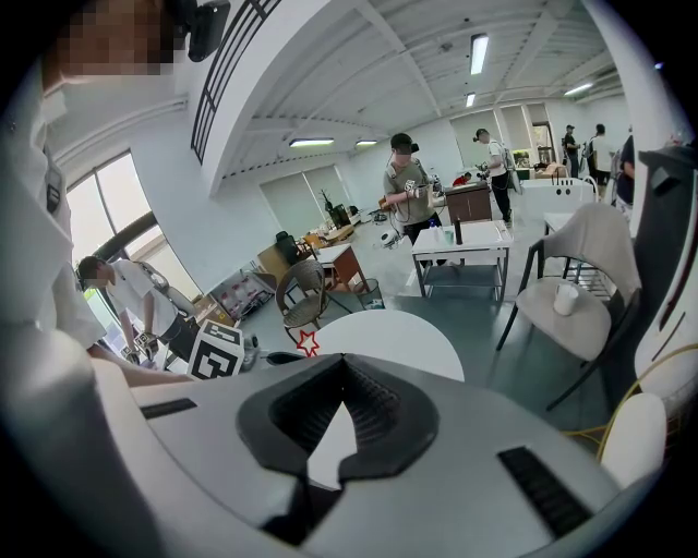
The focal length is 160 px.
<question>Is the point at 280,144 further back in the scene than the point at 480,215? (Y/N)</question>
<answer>Y</answer>
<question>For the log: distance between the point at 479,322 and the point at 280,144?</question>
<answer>4.39 metres</answer>
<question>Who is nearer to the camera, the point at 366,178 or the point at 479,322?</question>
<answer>the point at 479,322</answer>
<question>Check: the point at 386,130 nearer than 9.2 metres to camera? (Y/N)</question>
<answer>Y</answer>
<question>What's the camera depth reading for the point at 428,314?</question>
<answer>1.29 metres</answer>
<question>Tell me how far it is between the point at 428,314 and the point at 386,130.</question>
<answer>5.86 metres</answer>
